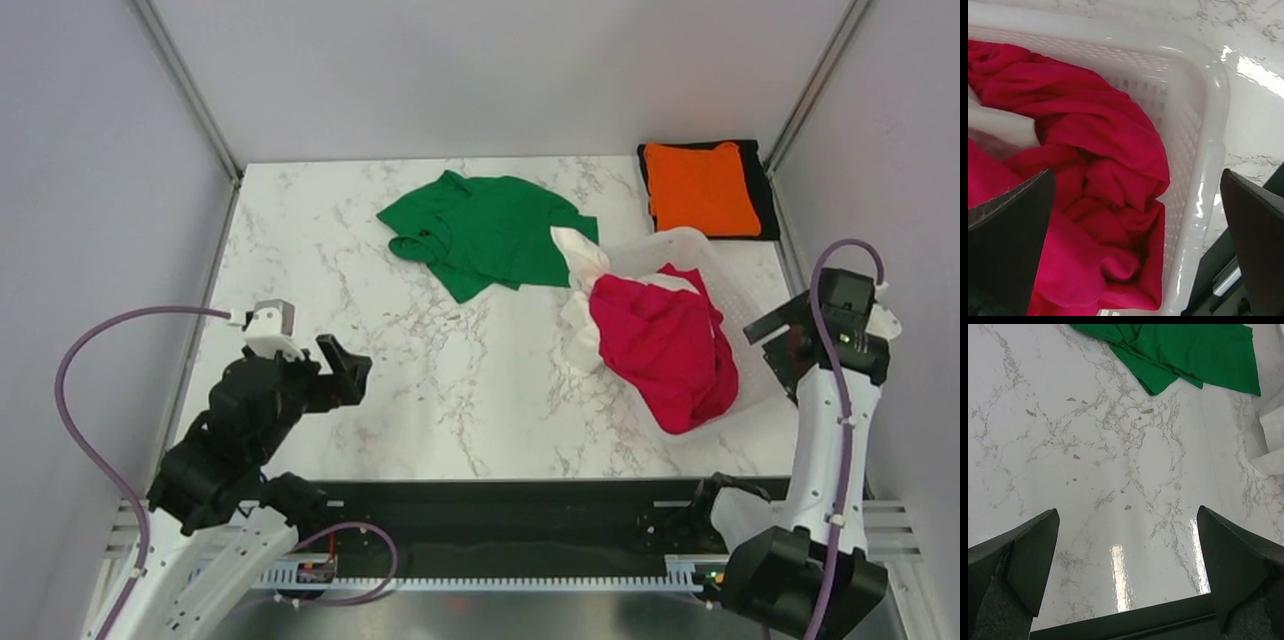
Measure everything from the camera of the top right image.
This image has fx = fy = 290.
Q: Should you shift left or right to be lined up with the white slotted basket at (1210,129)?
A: right
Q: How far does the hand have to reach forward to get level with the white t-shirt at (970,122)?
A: 7.4 cm
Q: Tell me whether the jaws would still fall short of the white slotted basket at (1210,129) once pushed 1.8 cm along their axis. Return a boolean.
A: true
